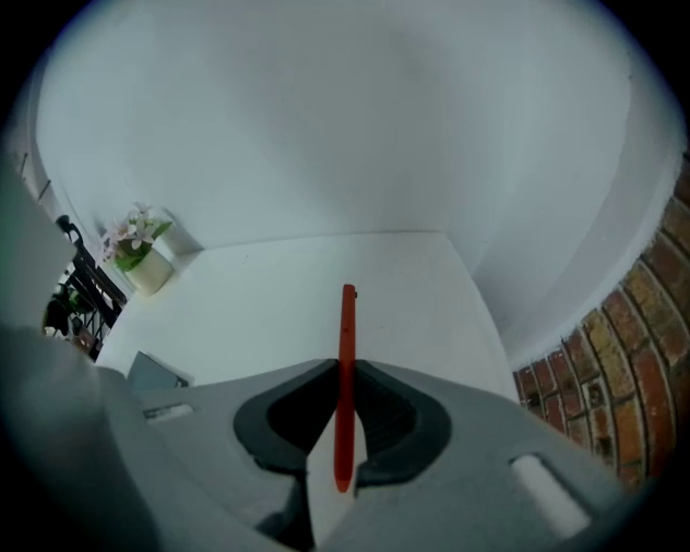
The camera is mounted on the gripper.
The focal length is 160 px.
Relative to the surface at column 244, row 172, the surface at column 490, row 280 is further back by 2.7 inches.
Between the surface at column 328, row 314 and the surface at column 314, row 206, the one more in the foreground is the surface at column 328, row 314.
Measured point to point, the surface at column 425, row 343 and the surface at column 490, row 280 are 10.9 inches apart.
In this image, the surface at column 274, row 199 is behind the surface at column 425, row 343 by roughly 4.0 inches.
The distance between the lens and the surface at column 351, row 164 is 8.1 inches.
